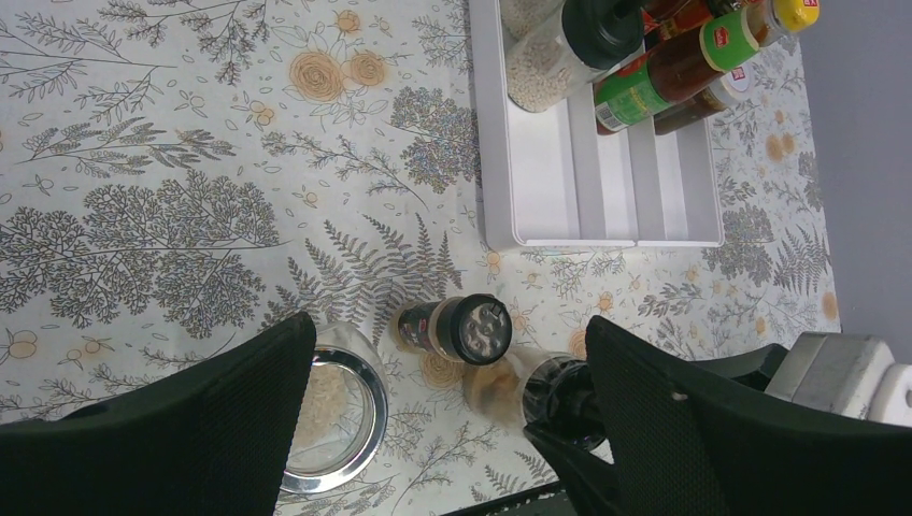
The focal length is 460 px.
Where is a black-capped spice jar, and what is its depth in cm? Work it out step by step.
Position in the image: (457, 328)
Edge pixels: (451, 298), (451, 360)
Span in the image = 360 − 298 = 62 px
Real span ≈ 3.6 cm
Distance from the camera = focal length × real span ÷ span in the image = 460 × 3.6 ÷ 62 = 26.7 cm
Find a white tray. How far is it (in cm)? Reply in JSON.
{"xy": [584, 188], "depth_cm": 43.7}
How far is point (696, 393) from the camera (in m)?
0.085
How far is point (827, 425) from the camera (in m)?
0.063
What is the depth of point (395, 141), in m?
0.366
